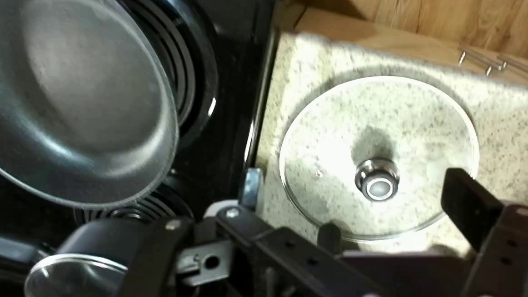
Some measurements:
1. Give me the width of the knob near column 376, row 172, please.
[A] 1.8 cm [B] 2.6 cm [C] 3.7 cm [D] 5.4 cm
D
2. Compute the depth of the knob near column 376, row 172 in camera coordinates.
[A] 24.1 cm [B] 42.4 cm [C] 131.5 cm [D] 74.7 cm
B
